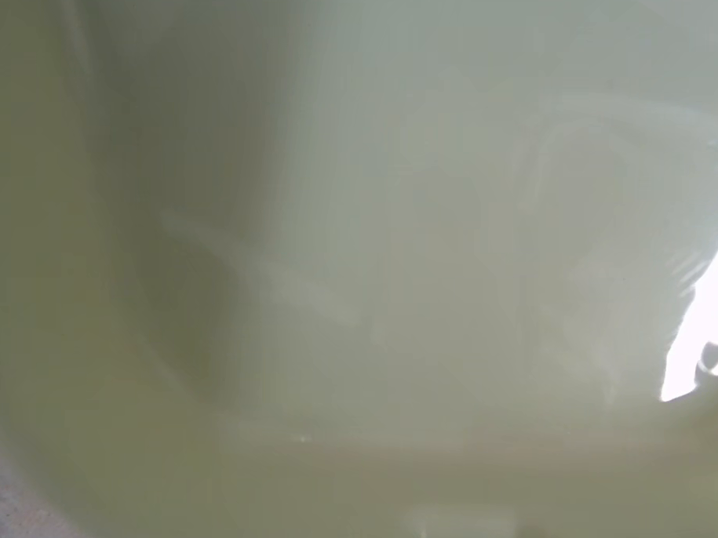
Query: Has the point at (621,62) got more than 1.3 inches of space between it and the camera? Reply YES or NO.
Result: YES
Query: Would the point at (630,43) be more than 6 inches from the camera in this shot? Reply YES or NO.
Result: NO
Query: From this vantage point, how far off is the point at (366,39)? Tell me briefly.
Result: Roughly 3 inches from the viewpoint.
Query: How far does the point at (644,34) lie from the point of view of this shot? Tell me briefly.
Result: The depth is 3 inches.
Query: Distance of the point at (475,71) from the lens? Tell me briefly.
Result: It's roughly 3 inches from the lens.
